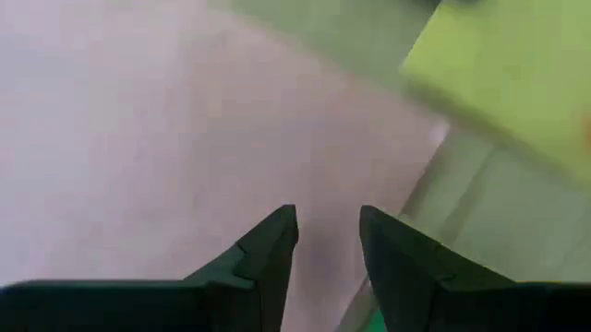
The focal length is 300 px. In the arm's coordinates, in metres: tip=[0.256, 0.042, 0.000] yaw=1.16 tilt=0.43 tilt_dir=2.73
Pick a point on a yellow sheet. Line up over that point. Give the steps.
Yellow sheet: at (500, 55)
Spot straight below the gripper: (322, 218)
Offset right in the image ≈ 0.073 m
Offset up in the image ≈ 0.067 m
Image right, in the arm's axes = (cos(yaw), sin(yaw)) = (cos(1.16), sin(1.16)) = (0.399, 0.917)
Image up, in the arm's axes = (-sin(yaw), cos(yaw)) = (-0.917, 0.399)
Move = offset right · image right + offset up · image up = 0.073 · (0.399, 0.917) + 0.067 · (-0.917, 0.399) = (-0.032, 0.094) m
New position = tip + move = (0.256, 0.042) + (-0.032, 0.094) = (0.224, 0.136) m
Length of the move = √((-0.032)² + 0.094²) = 0.099 m
Already lined up (within 0.02 m)? 0.099 ≥ 0.02, so no
